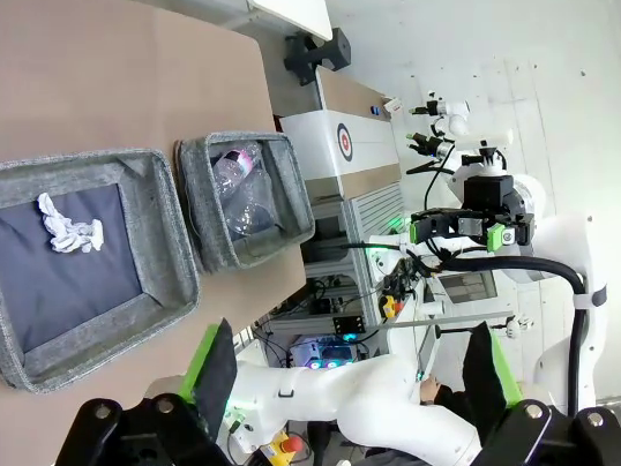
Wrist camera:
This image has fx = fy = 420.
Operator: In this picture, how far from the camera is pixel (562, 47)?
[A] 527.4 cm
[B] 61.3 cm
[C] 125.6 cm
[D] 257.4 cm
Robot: D
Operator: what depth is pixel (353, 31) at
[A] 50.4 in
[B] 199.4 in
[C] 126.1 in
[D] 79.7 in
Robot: C
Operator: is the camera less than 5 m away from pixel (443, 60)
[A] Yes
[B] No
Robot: A
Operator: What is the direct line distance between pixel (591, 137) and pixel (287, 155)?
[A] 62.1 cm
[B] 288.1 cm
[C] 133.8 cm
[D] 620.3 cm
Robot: B
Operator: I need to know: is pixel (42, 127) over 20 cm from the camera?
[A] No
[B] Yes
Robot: B
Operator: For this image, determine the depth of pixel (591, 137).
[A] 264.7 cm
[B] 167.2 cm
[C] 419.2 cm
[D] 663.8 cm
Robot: A
